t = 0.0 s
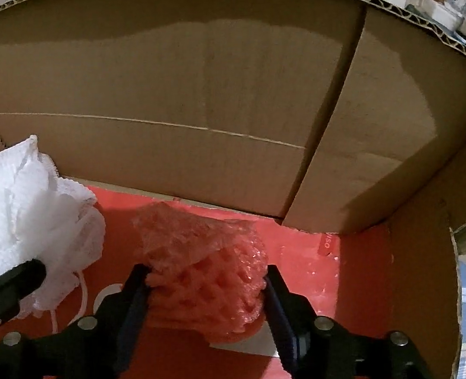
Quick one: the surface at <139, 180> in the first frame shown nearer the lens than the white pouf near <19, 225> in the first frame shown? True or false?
false
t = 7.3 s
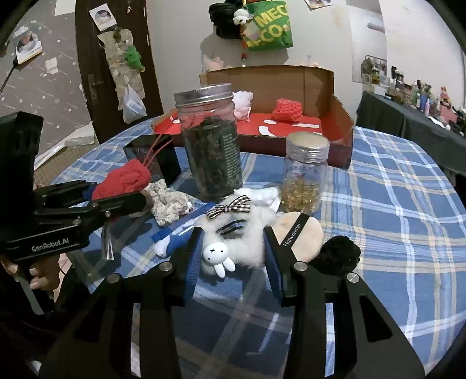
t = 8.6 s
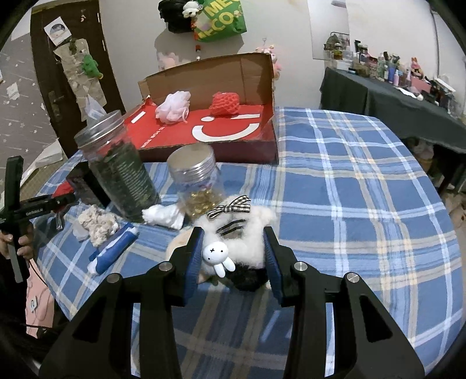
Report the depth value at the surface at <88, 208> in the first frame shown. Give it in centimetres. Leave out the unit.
12.2
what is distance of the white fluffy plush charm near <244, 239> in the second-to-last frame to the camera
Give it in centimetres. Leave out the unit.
11.0
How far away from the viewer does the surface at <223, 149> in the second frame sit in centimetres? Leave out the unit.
16.7
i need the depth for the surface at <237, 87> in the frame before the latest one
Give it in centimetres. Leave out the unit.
46.1
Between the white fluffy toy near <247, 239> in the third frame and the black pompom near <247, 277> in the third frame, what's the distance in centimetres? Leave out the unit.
2.5
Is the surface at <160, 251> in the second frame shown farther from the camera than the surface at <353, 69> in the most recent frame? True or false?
false
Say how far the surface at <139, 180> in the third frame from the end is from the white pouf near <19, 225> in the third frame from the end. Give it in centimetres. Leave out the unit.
8.4
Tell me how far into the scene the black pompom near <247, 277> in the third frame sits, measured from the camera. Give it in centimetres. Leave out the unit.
10.3
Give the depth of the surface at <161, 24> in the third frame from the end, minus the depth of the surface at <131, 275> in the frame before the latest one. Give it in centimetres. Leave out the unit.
-6.1
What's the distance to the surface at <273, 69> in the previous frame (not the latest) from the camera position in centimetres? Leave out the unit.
39.2
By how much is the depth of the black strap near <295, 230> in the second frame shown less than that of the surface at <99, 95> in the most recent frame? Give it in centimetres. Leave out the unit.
98.0
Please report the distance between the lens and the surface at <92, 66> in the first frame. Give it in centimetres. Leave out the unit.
9.2
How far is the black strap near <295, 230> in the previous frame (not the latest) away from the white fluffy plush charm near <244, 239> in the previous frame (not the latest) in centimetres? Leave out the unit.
6.1
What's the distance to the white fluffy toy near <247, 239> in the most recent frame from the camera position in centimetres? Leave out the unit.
10.9
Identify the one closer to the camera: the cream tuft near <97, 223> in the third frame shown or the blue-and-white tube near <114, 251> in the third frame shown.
blue-and-white tube
